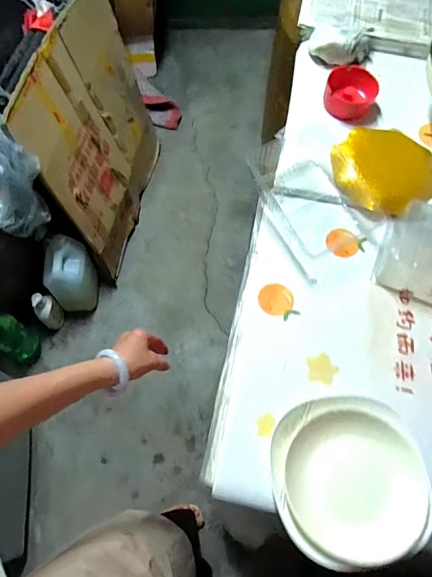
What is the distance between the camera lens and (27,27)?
3.871 feet

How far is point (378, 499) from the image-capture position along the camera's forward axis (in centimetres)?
48.5

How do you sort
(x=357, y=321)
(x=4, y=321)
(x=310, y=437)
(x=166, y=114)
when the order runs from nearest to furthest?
(x=310, y=437)
(x=357, y=321)
(x=4, y=321)
(x=166, y=114)

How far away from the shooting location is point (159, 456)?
1180 millimetres

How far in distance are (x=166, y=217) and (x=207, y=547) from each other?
1125 millimetres

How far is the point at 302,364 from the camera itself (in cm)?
59.4

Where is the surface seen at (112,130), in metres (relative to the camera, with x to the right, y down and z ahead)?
(-0.344, -0.519, 1.366)

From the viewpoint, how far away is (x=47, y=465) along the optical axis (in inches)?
44.58

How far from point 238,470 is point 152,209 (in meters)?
1.215

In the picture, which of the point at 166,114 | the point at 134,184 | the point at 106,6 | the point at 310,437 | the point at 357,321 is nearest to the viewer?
the point at 310,437

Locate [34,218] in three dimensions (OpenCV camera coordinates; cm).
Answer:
(-47.8, -18.2, 106.1)

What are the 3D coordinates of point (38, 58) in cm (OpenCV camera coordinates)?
(-45.7, -58.7, 106.6)

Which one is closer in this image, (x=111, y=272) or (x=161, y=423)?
(x=161, y=423)

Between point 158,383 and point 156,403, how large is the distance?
65 mm

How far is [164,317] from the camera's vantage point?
1.396 meters

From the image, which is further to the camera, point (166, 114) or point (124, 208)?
point (166, 114)

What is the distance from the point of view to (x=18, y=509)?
3.493 feet

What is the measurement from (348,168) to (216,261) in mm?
820

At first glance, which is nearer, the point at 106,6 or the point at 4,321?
the point at 4,321

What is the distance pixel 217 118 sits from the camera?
5.926ft

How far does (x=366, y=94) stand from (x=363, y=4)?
26.8 centimetres

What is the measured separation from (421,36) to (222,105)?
1108 mm

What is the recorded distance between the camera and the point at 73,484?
1151 mm
